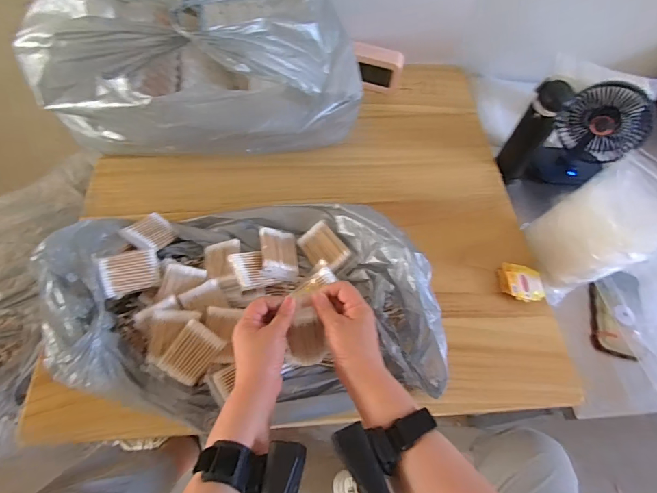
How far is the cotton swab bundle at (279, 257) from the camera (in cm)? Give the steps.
Opposite edges: (276, 229), (281, 280)
Actual size ≈ 7.8 cm
Apparent size = sqrt((281 - 276)^2 + (280 - 229)^2) = 51 px
Focal length ≈ 390 px
Distance from the camera = focal length * actual size / apparent size = 390 * 7.8 / 51 = 59.6 cm
